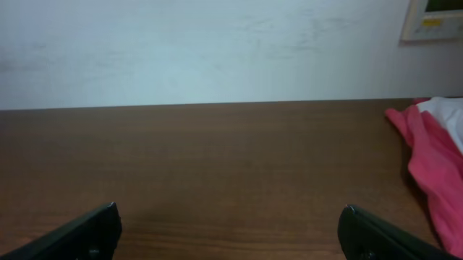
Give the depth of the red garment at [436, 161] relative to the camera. 355mm.
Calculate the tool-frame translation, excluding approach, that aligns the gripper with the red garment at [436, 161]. Right by 315mm, down by 121mm.
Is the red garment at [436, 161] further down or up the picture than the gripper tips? Up.
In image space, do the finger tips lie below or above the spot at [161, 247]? Above.
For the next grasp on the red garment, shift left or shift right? Right.
